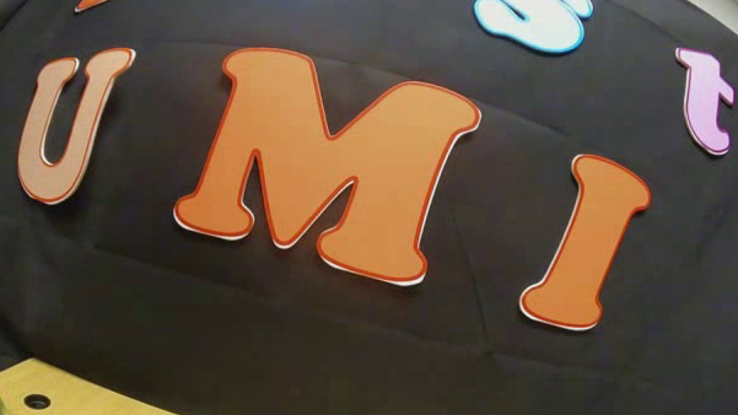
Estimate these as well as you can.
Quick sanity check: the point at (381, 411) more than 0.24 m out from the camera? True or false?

true

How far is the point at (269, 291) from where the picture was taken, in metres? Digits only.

0.511

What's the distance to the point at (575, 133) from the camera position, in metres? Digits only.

0.518

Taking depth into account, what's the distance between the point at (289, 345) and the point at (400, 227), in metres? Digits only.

0.245

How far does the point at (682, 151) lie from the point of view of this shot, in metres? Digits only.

0.525

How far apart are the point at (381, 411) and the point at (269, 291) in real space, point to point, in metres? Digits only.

0.275

